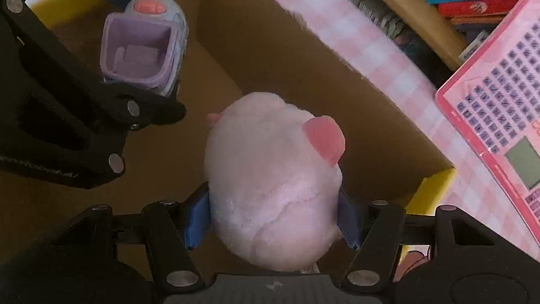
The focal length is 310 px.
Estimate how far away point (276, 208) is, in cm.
11.1
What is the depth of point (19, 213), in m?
0.177
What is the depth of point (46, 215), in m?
0.187
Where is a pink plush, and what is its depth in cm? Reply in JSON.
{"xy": [272, 187], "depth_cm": 11.1}
